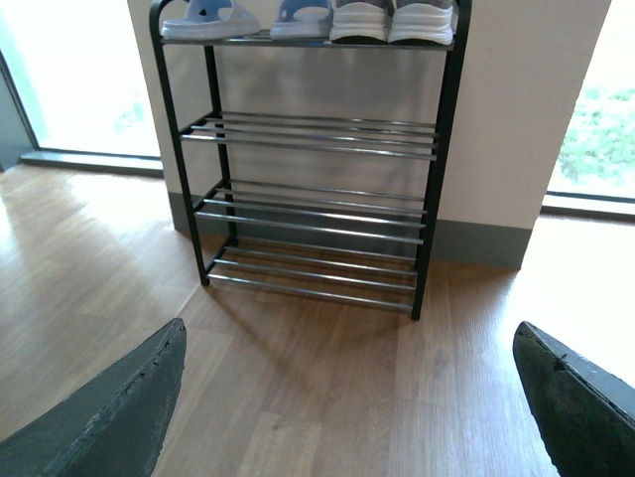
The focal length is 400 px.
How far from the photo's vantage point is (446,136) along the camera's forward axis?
0.626m

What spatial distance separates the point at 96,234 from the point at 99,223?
69mm

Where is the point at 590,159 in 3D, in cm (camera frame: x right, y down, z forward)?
(80.8, -24.6, 115.7)

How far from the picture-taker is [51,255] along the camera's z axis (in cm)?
104.7

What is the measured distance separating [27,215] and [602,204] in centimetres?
179.1

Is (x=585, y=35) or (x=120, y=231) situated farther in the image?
(x=120, y=231)

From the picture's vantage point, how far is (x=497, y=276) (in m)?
0.972

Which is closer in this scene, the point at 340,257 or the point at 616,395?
the point at 616,395

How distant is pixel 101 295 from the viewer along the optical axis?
0.914m

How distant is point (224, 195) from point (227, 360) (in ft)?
1.632

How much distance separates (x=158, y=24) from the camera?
2.060 feet

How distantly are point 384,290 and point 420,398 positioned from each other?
294 millimetres

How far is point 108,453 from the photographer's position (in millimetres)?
68

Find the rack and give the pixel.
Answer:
(313, 158)

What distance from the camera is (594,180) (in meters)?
1.183

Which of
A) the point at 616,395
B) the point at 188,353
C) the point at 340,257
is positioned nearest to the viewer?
the point at 616,395

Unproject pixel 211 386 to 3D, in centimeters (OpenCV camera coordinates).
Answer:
(-19.1, 25.8, 71.1)

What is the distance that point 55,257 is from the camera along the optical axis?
3.407 ft
